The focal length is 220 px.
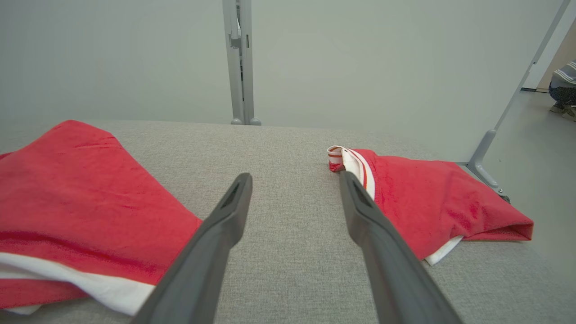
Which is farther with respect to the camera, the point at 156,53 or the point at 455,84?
the point at 455,84

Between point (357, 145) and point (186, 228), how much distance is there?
316 millimetres

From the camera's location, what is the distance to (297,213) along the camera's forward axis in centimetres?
24.7

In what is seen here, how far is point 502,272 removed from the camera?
0.685 feet

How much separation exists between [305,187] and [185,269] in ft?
0.754

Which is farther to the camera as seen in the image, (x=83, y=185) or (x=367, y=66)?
(x=367, y=66)

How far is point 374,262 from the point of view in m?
0.070

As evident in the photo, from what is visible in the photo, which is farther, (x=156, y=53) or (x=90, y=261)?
(x=156, y=53)

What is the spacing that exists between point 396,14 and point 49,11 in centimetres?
99.2

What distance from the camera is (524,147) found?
4.238 feet

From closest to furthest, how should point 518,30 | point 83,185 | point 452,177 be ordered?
1. point 83,185
2. point 452,177
3. point 518,30

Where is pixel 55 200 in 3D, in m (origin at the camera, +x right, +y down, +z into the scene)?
(-0.190, 0.032, 0.172)

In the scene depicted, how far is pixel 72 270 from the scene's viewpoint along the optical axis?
0.147 meters

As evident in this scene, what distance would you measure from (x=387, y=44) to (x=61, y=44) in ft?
3.248

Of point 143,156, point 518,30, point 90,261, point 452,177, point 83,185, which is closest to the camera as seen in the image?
point 90,261

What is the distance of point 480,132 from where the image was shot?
851mm

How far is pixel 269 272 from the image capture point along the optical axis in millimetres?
193

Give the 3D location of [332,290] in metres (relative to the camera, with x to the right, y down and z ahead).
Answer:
(0.038, 0.109, 0.184)

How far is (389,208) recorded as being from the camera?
0.228 meters

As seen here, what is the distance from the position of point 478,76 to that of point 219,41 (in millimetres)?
859

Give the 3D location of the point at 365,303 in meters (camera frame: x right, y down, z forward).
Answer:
(0.063, 0.116, 0.178)

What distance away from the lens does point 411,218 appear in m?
0.219

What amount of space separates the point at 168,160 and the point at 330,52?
0.584m
